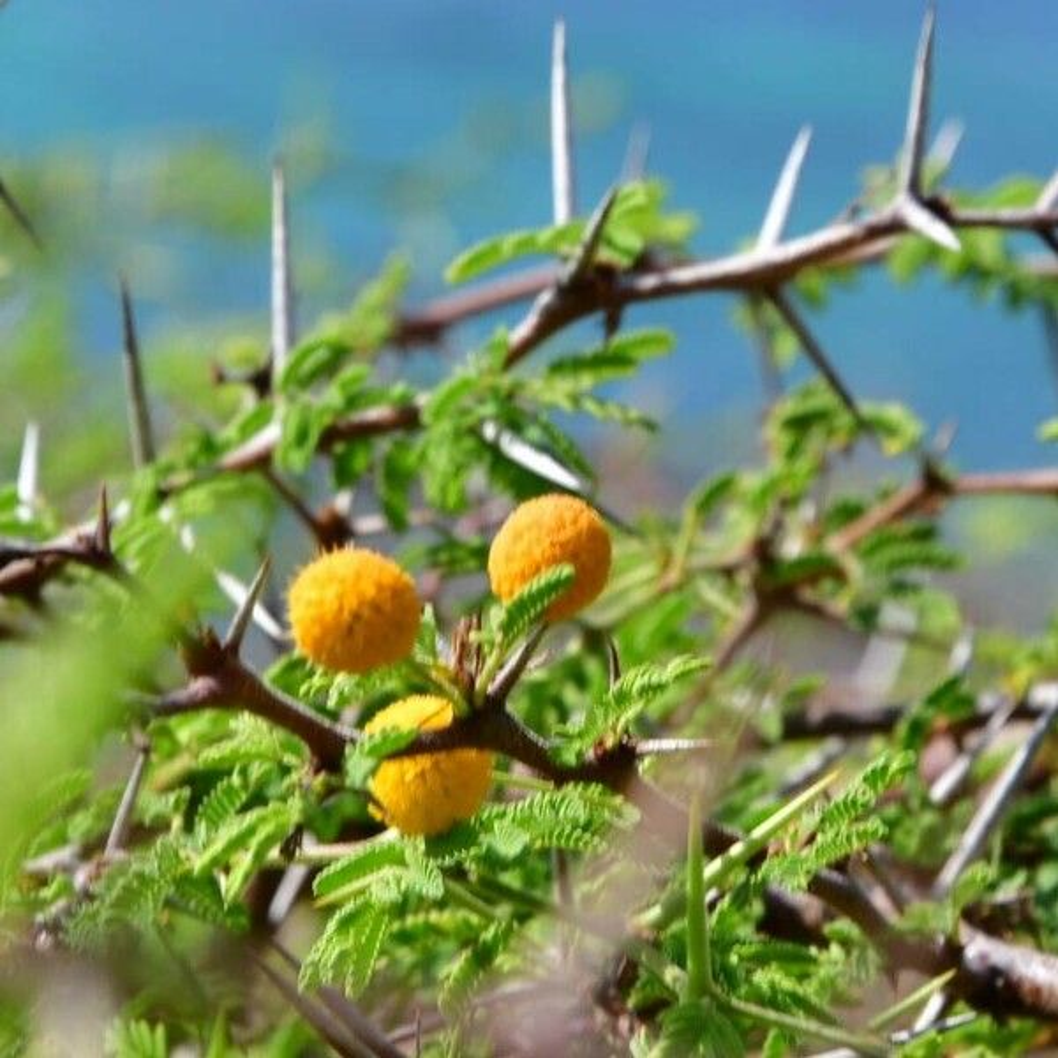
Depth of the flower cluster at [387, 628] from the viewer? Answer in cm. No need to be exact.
The camera is 21 centimetres from the flower cluster at [387, 628].
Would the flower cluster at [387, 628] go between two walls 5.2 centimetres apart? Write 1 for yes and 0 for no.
1
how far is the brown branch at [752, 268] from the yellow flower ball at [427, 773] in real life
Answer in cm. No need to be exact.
11 centimetres
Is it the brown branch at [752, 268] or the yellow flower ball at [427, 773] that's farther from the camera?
The brown branch is further.
